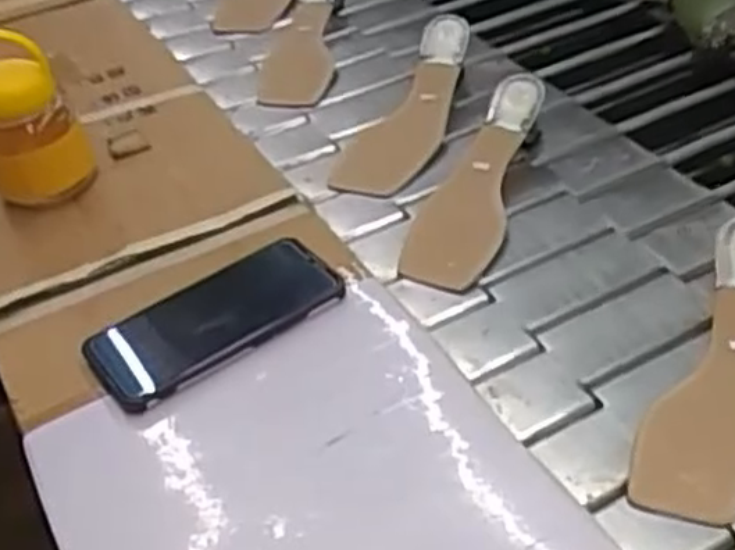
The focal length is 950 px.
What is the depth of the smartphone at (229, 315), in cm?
63.0
